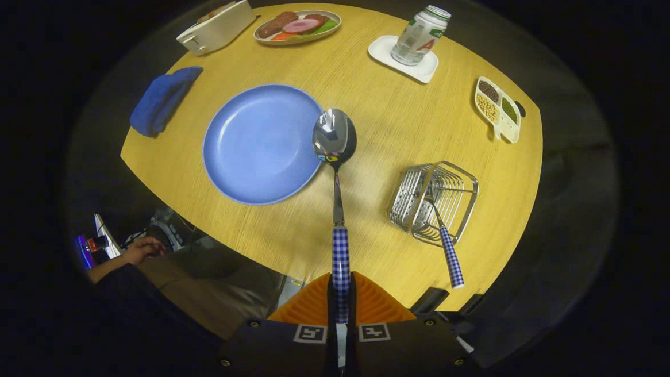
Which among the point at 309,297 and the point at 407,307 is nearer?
the point at 309,297

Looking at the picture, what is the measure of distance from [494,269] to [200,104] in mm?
762

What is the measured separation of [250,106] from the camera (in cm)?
25.4

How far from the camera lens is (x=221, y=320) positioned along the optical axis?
0.194 m

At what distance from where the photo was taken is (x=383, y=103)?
0.259 meters

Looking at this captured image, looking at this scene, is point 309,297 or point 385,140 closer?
point 309,297

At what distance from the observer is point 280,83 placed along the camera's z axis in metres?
0.266

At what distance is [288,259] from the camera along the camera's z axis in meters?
0.268

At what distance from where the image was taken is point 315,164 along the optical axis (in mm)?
246

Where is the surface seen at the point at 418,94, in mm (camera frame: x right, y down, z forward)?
(135, -183, 256)

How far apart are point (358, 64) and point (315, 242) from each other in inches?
13.73

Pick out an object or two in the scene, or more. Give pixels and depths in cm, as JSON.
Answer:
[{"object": "white coaster", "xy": [425, 72], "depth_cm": 24.6}]

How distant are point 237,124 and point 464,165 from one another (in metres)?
0.379

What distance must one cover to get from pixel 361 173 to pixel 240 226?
20.9 cm

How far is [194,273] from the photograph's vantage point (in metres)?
0.262

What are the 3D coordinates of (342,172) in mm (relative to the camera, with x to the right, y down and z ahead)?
(10, -26, 263)

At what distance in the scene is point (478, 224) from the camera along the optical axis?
267 millimetres
